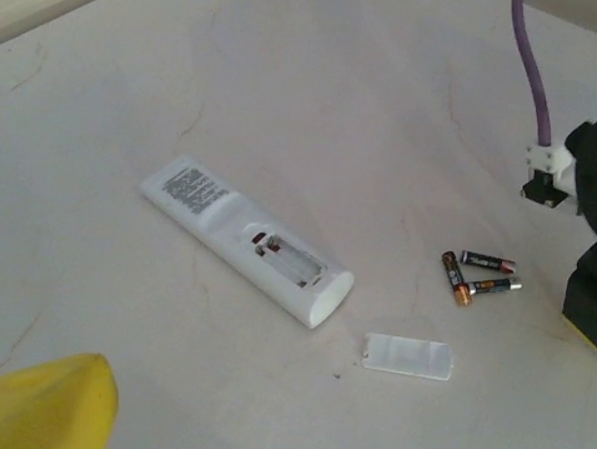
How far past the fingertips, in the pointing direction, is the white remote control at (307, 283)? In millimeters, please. Roughly 210 mm.
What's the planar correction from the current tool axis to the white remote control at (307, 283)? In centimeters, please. You'd move 3.3 cm to the left and 13.0 cm down.
